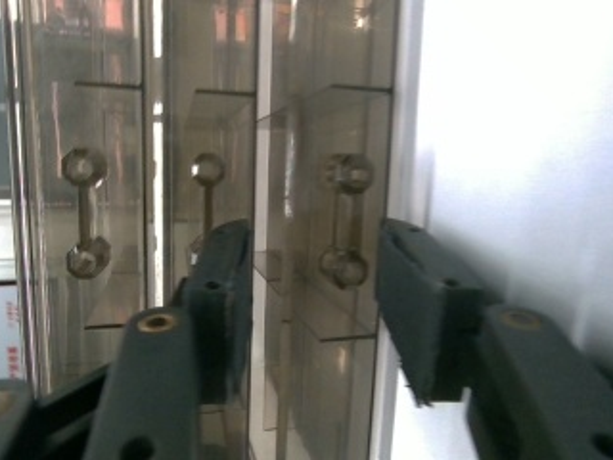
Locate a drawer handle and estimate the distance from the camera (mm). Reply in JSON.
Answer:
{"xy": [343, 221], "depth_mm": 112}

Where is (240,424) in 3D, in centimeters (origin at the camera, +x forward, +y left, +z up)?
(11.9, 1.9, -5.7)

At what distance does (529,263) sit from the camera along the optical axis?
0.083 metres

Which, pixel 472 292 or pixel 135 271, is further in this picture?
pixel 135 271

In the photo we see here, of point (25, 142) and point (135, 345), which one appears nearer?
point (135, 345)

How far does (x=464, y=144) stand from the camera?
0.316 feet

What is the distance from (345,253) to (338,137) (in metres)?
0.031

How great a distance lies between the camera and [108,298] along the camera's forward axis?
4.14 inches

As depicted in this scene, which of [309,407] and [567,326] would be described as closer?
[567,326]

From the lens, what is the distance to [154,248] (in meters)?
0.108

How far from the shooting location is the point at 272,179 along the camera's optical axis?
10.8cm

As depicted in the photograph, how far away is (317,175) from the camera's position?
0.360ft

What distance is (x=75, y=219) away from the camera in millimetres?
112

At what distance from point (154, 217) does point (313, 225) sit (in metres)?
0.043

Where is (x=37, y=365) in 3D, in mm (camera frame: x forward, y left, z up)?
(101, 69, -35)

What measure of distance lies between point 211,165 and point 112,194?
0.108 ft

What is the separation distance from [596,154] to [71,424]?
91mm

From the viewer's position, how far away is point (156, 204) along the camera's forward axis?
0.352ft
